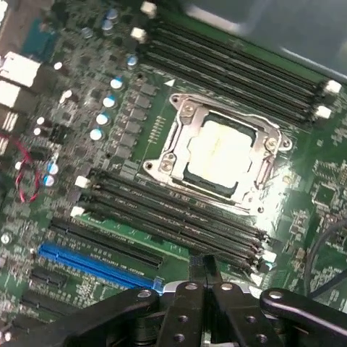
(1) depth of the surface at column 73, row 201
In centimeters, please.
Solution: Looks like 22.0 cm.
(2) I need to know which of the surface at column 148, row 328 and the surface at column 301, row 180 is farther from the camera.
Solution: Looks like the surface at column 301, row 180.
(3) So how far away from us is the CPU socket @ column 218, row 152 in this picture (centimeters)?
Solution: It's 21.5 cm away.
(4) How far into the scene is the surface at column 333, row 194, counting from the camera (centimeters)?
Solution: It's roughly 22.1 cm from the lens.
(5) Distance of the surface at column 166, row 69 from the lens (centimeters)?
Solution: Roughly 21.8 cm from the viewpoint.
